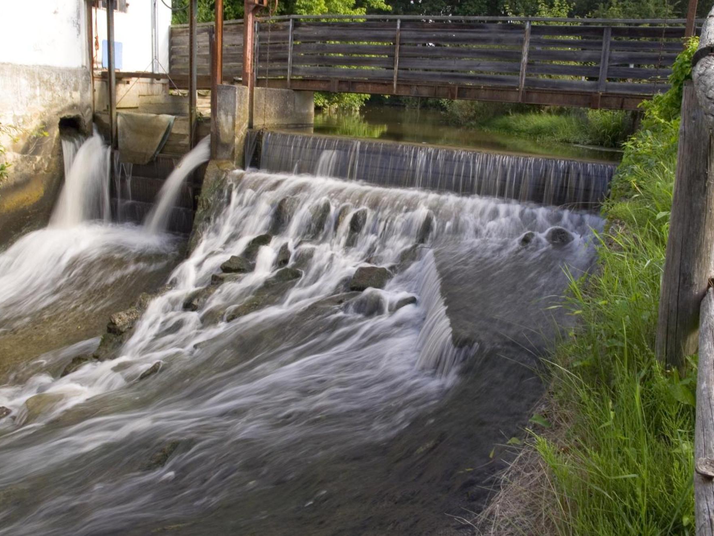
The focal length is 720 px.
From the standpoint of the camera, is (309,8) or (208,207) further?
(309,8)

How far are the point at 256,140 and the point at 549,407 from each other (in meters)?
8.71

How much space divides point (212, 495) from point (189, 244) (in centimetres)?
644

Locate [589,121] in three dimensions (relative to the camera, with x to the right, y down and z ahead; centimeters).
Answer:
(568, -358, 1765)

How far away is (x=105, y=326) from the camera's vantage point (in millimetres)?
9098

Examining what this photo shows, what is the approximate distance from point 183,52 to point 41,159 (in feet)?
19.0

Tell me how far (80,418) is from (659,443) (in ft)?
15.7

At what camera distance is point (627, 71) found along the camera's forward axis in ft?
37.0

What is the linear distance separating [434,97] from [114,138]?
555cm

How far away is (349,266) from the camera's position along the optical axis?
8673 mm

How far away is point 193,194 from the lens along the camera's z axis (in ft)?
37.7

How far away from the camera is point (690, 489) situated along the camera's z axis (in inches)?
97.5

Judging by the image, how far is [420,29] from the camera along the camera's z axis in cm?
1294

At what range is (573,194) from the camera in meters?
9.46

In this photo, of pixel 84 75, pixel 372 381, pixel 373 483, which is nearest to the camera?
pixel 373 483

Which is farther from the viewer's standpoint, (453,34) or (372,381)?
(453,34)

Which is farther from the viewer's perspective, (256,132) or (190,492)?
(256,132)

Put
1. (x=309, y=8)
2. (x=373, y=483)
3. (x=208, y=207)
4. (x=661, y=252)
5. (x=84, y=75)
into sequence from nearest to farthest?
1. (x=373, y=483)
2. (x=661, y=252)
3. (x=208, y=207)
4. (x=84, y=75)
5. (x=309, y=8)

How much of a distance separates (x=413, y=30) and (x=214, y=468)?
10239 millimetres

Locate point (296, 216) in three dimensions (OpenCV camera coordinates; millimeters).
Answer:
(-812, -699, 9771)

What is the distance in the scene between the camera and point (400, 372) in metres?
5.48

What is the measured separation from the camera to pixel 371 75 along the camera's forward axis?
43.7ft

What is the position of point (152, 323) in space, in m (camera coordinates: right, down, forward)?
(-2.34, 0.64, 8.28)
